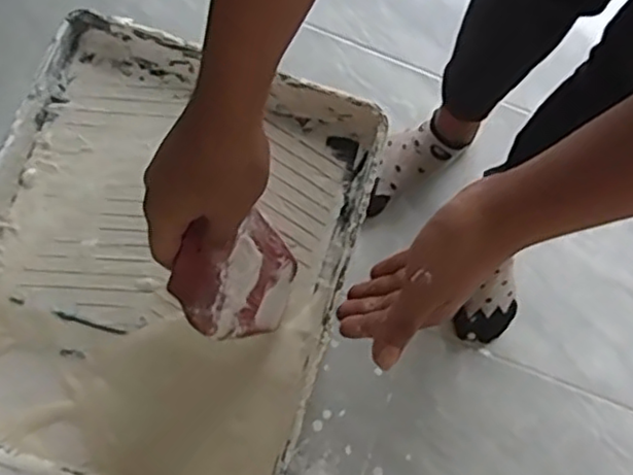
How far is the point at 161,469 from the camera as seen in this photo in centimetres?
51.4

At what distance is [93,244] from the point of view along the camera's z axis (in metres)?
0.531

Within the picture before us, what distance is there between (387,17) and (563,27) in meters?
0.376

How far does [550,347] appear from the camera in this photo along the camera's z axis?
3.395 ft

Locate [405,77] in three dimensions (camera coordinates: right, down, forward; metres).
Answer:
(0.144, -0.262, 1.102)

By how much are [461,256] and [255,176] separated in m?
0.136

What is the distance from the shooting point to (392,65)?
1.100 meters

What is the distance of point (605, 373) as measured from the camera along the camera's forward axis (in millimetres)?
1031

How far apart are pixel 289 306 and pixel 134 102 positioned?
20.8 centimetres

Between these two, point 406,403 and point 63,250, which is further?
point 406,403

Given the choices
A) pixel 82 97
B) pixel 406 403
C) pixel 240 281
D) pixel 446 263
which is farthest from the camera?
pixel 406 403

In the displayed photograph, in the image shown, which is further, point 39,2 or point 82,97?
point 39,2

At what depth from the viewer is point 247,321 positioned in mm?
498

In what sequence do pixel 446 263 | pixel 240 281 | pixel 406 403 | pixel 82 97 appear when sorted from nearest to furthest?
pixel 446 263 < pixel 240 281 < pixel 82 97 < pixel 406 403

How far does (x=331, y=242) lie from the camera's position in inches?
21.52

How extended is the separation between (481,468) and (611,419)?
212 millimetres

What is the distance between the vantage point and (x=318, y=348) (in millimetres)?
493

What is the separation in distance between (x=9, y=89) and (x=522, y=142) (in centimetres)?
73.7

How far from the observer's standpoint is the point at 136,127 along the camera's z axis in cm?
54.0

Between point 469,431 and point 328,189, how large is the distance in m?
0.588

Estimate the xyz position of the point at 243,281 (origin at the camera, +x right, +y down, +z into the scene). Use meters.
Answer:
(-0.054, 0.032, 0.495)

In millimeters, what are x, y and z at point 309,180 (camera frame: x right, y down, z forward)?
(-6, -47, 556)

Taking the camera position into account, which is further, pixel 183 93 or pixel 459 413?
pixel 459 413
